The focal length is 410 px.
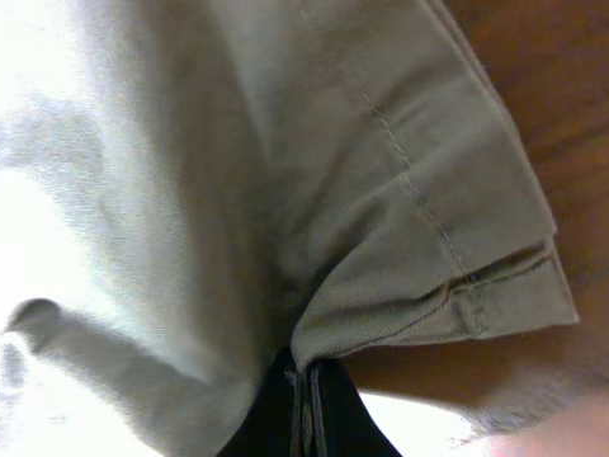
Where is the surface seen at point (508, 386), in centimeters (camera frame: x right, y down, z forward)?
(4.2, 3.2, 8.4)

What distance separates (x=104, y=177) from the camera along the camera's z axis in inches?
3.94

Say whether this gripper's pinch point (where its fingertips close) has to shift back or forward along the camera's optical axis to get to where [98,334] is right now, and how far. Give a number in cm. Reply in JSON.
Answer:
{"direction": "forward", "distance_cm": 1.9}

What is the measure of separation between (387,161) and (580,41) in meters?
0.037

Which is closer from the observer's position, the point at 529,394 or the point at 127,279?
the point at 529,394

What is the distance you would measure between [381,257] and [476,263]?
0.059 ft

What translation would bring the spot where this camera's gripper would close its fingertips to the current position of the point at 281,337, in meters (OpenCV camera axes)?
(-0.005, -0.009, 0.003)

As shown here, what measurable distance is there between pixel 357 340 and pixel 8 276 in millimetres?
104

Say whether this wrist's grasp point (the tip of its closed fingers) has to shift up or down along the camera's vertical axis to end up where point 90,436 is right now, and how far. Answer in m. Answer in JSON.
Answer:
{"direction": "down", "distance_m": 0.029}

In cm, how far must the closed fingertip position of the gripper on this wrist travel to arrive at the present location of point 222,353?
2.2

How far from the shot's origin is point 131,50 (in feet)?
0.291

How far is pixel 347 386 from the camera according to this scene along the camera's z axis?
2.95 inches

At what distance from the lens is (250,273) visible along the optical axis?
9.7 cm

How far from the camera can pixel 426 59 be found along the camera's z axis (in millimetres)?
75

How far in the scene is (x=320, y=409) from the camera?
6.7cm

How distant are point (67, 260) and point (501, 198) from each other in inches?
4.22

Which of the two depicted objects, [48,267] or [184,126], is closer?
[184,126]

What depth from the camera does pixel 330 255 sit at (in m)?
0.089

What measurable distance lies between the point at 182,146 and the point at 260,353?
5.2 centimetres

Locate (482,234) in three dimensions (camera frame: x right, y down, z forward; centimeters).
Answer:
(3.4, 0.1, 7.7)

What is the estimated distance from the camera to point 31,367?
12.4cm

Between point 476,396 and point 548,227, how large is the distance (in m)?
0.039

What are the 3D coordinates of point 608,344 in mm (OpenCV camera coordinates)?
(57, 22, 77)

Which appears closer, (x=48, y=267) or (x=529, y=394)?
(x=529, y=394)

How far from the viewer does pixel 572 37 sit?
0.222 feet
